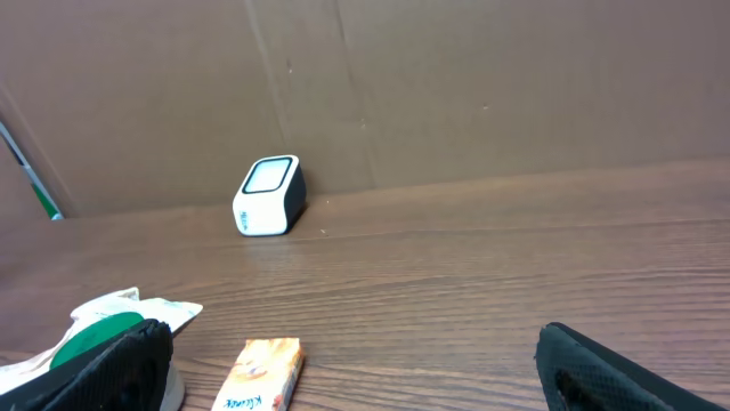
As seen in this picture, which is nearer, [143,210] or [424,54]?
[424,54]

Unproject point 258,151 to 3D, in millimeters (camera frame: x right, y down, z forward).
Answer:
(-194, -99, 695)

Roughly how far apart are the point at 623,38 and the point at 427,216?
0.350 m

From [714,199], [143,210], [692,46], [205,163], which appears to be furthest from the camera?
[143,210]

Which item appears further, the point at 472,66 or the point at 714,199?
the point at 472,66

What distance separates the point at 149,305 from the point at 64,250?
39.5 cm

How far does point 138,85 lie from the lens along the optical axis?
2.272 feet

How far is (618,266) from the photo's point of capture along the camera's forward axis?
1.197 ft

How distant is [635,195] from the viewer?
474mm

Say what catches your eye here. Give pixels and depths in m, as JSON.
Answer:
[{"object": "brown cardboard wall", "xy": [457, 93], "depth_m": 0.564}]

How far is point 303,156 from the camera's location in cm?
67.6

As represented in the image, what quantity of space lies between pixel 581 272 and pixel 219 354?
370 mm

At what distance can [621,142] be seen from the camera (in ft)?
1.779

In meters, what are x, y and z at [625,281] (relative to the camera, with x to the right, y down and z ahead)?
(0.248, 0.073, 0.344)

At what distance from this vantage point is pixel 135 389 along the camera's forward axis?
0.081 metres

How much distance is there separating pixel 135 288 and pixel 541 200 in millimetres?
570

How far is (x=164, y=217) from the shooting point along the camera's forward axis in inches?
29.61

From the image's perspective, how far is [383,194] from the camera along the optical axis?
2.096 ft
